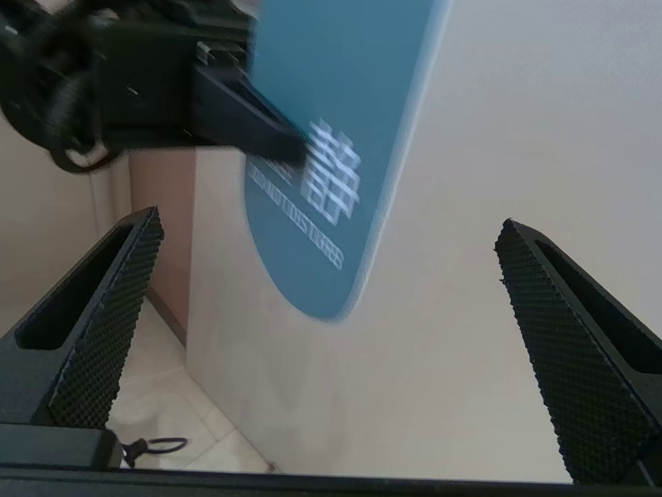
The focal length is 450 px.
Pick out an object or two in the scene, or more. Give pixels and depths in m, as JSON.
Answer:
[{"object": "sign", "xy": [327, 103], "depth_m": 0.130}]

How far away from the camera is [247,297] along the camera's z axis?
0.621m

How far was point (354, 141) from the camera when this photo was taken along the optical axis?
0.125m

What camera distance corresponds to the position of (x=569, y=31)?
0.915ft

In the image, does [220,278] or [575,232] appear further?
[220,278]

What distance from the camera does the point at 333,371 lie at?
0.557 metres

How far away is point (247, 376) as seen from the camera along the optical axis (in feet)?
2.410

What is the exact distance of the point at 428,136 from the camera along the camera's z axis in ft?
1.197

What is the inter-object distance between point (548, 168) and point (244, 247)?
14.96 inches

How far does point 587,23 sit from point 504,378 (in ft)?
0.921

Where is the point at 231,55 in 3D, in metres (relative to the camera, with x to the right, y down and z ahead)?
(-0.040, -0.076, 0.172)

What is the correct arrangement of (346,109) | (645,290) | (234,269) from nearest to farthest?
(346,109) → (645,290) → (234,269)

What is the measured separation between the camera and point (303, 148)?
0.141 metres

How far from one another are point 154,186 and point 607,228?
81.2cm

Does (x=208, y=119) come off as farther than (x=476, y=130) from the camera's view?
No

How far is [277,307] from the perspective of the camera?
1.916 feet

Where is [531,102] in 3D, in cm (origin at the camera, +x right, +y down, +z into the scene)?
(13.2, -9.7, 30.7)

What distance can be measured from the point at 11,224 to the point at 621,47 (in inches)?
36.24
